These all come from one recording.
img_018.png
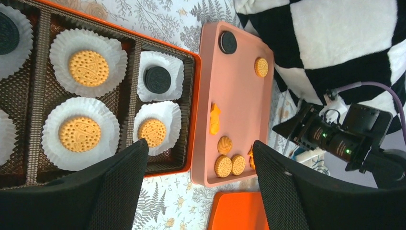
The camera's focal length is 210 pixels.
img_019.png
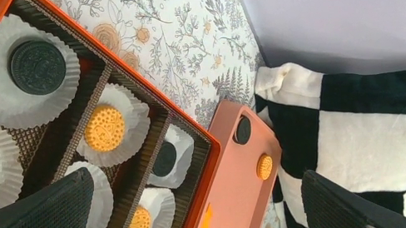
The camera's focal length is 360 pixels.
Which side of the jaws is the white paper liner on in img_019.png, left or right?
left

